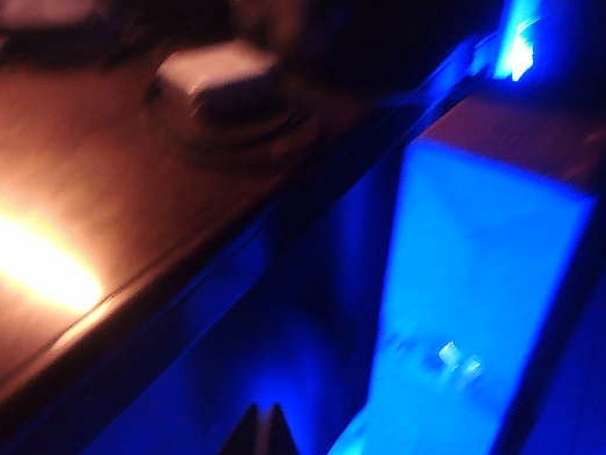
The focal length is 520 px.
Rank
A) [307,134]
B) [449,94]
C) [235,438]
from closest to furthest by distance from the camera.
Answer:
[235,438] < [307,134] < [449,94]

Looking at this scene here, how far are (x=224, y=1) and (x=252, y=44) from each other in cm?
11.1

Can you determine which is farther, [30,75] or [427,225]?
[30,75]

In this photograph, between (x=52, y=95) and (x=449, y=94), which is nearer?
(x=52, y=95)

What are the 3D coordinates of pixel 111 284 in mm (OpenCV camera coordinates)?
(-103, 31, 289)

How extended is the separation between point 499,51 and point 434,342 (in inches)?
16.85

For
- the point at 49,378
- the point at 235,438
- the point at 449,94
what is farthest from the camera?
the point at 449,94

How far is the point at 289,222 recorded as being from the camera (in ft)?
1.27

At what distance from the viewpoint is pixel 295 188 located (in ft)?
1.25

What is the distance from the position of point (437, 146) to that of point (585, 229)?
10.3cm

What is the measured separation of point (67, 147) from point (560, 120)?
36.8 cm

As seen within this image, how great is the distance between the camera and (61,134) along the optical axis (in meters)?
0.42

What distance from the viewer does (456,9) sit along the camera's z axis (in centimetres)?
70.9

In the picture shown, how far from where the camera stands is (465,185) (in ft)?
1.13

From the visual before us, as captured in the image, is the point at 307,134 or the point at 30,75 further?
the point at 30,75

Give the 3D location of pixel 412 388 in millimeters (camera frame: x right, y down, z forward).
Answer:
(97, 142, 470)

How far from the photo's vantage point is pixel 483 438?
44.5cm

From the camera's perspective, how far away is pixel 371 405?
1.703 feet

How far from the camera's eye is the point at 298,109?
45.9cm

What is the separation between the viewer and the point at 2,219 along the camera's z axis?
0.34m

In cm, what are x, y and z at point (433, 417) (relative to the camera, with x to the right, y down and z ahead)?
(11.5, 16.7, 47.0)

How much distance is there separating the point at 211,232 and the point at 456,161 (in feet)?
0.54

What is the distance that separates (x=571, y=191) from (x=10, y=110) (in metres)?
0.45
